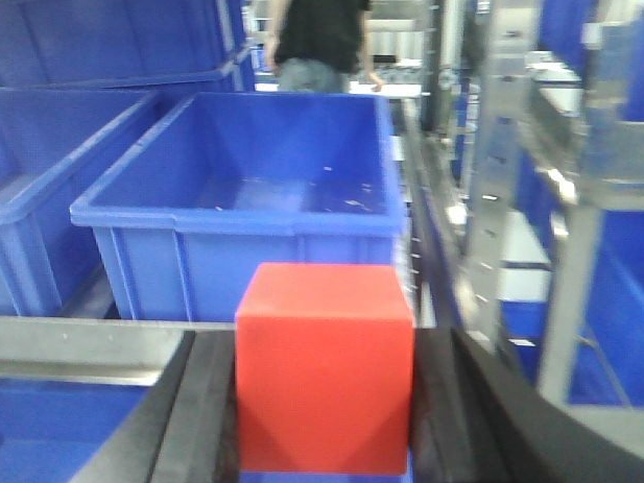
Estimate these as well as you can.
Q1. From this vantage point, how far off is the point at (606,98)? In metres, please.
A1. approximately 0.533 m

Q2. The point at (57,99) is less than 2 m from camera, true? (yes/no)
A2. yes

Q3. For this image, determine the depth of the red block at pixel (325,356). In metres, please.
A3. approximately 0.098 m

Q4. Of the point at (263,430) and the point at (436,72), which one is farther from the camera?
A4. the point at (436,72)

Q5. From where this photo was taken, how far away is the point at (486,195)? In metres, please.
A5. approximately 0.696 m

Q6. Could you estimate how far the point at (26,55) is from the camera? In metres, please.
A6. approximately 0.923 m

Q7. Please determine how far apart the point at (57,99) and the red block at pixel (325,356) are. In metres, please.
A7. approximately 0.999 m

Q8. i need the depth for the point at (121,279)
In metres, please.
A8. approximately 0.613 m

